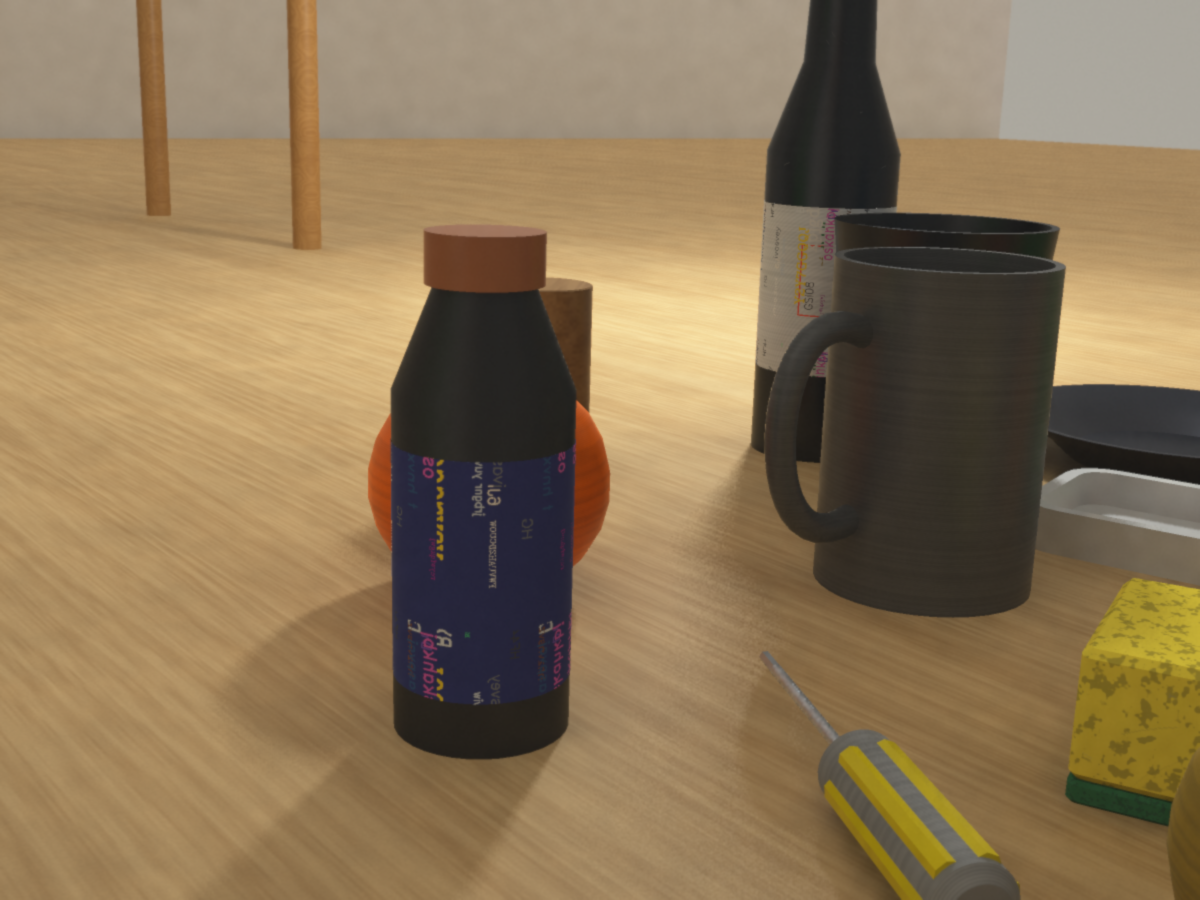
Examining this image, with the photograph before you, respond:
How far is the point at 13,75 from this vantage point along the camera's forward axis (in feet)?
11.230

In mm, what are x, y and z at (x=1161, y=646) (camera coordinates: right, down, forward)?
(133, 46, 336)

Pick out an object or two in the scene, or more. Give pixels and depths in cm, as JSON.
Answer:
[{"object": "bottle", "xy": [482, 503], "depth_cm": 34.0}, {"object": "mug", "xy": [924, 427], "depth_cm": 44.9}]

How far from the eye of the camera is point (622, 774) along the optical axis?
13.82 inches

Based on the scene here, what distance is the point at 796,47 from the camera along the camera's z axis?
5001mm

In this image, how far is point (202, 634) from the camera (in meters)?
0.431

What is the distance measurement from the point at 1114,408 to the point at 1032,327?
309 millimetres

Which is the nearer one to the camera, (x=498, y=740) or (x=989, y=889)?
(x=989, y=889)

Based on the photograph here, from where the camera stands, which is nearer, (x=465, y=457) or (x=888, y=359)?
(x=465, y=457)

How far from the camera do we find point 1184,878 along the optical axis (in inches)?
9.95

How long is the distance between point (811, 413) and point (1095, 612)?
0.200 m

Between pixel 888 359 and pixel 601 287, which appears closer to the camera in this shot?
pixel 888 359

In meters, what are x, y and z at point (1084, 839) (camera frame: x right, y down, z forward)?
(0.111, 0.089, 0.326)

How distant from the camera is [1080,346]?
97.8 centimetres

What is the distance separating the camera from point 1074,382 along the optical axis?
0.853 meters

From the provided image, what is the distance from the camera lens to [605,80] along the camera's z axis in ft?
14.820

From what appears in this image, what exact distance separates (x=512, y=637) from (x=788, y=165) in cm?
34.3

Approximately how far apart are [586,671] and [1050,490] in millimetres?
233
